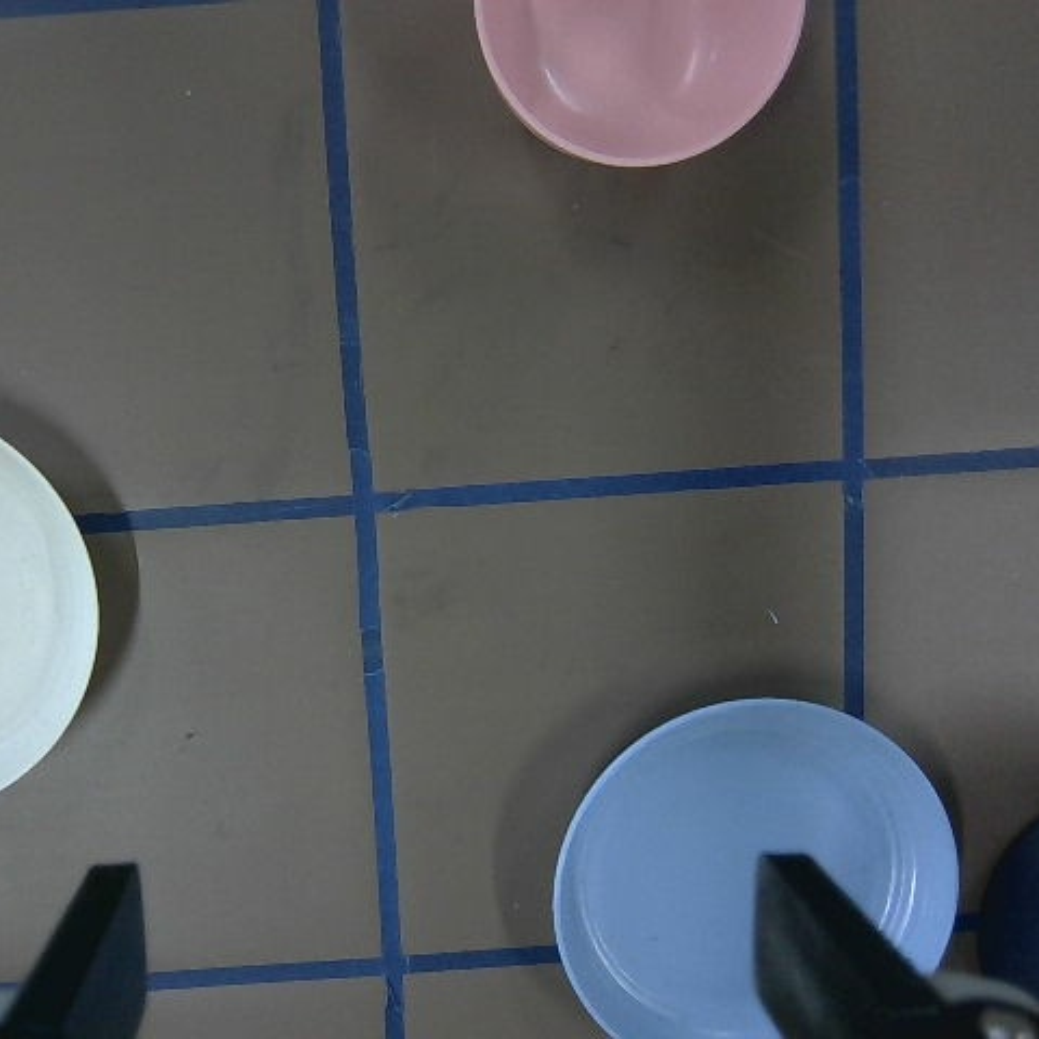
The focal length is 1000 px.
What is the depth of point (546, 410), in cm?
48.4
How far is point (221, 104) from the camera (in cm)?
46.4
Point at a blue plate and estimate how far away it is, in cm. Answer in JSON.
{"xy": [737, 780], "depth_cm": 50.3}
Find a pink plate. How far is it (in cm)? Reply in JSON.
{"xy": [620, 81], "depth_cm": 45.9}
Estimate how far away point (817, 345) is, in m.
0.481
